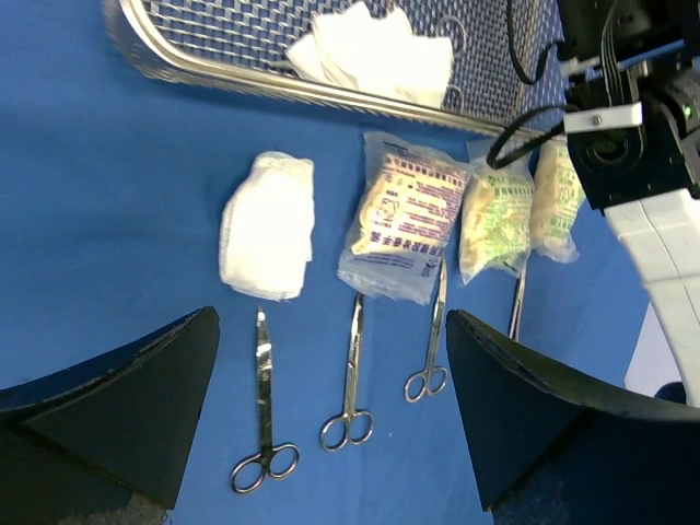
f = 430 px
<question>From where the camera is, is pixel column 25, row 299 the more distant one compared to pixel column 653, row 450?</question>
<answer>Yep.</answer>
<question>Tell me how far into the scene pixel column 21, row 171 sits, measured from the camera.</question>
<answer>187 mm.</answer>
<question>If I'm looking through this camera, how far away is pixel column 574, row 505?</question>
<answer>68 mm.</answer>
<question>So how far away from us is pixel column 37, row 364 in this picture?</question>
<answer>208 mm.</answer>
<question>Along the viewing direction, how far away is pixel column 282, row 268?</question>
<answer>251 mm.</answer>
